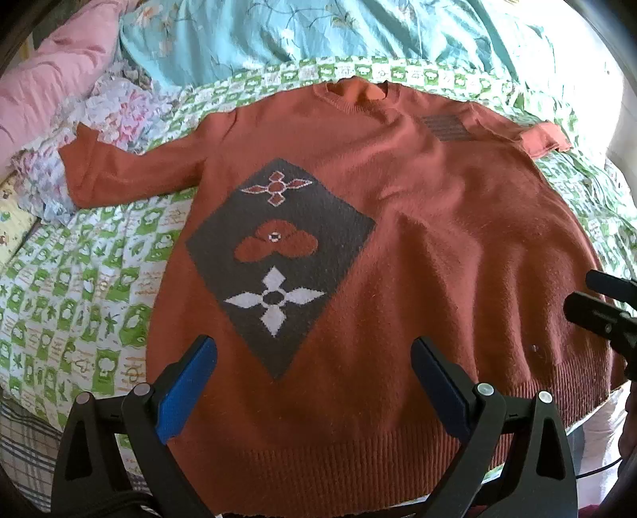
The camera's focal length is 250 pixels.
Tell me how far into the scene the point at (466,271) sits, measured from the camera.
=> 7.0 inches.
Range to the point at (193,199)?
=> 9.7 inches.
Work out how far the point at (446,182) is from the camera's viewpoint.
=> 9.9 inches.
Tell me the distance between the point at (218,228) and the point at (446,182).
=> 10.3 inches.
Which of these two is further from the camera: the point at (265,210), the point at (155,309)?
=> The point at (265,210).
I want to know how far the point at (155,309) is from the point at (193,199).
=> 5.3 inches.
Compute the depth of the point at (412,420) in camera coordinates.
=> 4.7 inches.
how about the point at (218,228), is it farther than 4.2 inches from the camera
(yes/no)
=> Yes.
